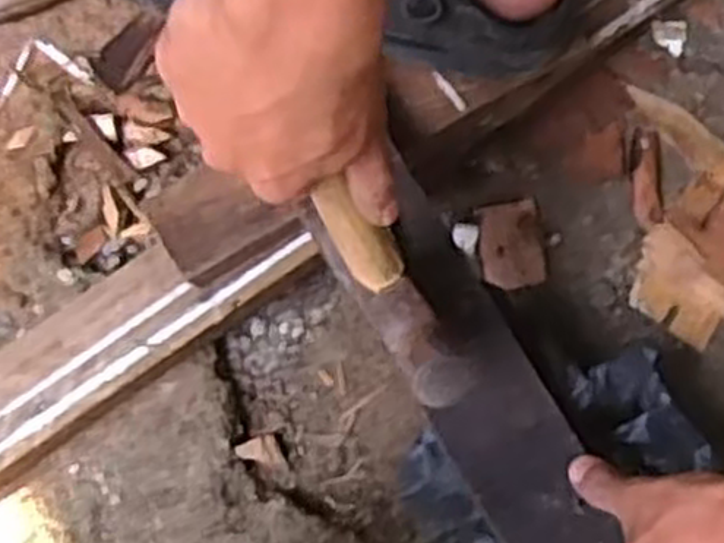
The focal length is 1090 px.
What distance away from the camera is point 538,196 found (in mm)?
721

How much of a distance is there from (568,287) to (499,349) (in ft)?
0.479

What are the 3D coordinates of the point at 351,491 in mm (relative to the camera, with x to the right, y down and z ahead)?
(-4, 139, 701)

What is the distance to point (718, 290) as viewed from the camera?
0.687 m

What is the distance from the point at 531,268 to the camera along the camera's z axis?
0.716m

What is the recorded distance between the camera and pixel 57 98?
0.735 metres

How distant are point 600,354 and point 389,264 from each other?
0.748 feet

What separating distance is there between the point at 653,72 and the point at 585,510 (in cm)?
31.1

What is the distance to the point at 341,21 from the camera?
0.368 metres

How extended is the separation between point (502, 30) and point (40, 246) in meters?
0.331

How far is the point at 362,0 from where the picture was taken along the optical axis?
0.362 m

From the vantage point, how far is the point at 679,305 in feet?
2.260

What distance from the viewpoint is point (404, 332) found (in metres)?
0.521

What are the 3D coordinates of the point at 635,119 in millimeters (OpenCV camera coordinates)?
(183, -102, 708)

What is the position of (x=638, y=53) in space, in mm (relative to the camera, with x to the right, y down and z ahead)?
(188, -148, 718)

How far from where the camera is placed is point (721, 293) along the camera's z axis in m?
0.687
